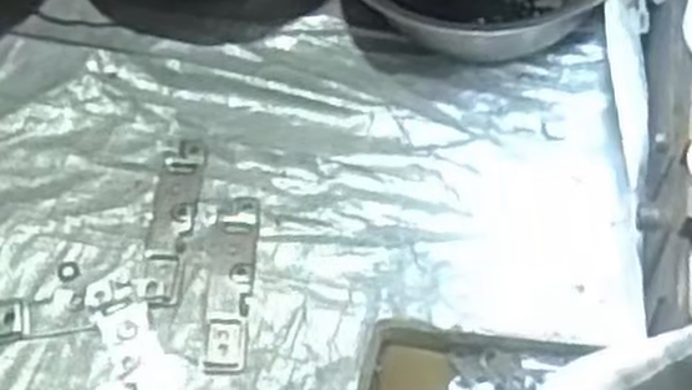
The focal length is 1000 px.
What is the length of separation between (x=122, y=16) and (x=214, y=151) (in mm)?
104

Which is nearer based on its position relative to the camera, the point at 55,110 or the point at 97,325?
the point at 97,325

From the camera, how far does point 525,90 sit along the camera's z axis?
53.4cm

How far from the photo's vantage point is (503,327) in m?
0.461

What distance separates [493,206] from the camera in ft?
1.628

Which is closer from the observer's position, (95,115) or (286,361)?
(286,361)

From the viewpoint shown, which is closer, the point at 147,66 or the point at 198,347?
the point at 198,347

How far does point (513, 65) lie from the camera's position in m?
0.539

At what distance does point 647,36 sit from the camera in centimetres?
47.9

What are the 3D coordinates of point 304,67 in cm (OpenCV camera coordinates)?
(-2.2, -6.9, 54.1)

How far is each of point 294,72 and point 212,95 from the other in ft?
0.148

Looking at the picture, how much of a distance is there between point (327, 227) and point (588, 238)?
13.0cm

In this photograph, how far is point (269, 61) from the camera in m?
0.545

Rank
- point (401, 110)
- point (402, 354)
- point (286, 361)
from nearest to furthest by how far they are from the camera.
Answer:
point (402, 354), point (286, 361), point (401, 110)

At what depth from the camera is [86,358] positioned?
0.470 m

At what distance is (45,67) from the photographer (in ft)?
1.802

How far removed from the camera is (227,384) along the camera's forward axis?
462mm

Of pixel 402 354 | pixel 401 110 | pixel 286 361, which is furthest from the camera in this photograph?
pixel 401 110

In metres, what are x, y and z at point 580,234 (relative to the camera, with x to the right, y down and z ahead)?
(0.117, 0.020, 0.492)

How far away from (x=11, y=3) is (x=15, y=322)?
19.5 cm

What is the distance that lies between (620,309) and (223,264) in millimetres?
191

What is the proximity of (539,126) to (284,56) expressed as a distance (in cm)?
14.4

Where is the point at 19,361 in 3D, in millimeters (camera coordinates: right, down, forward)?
(-148, 76, 472)
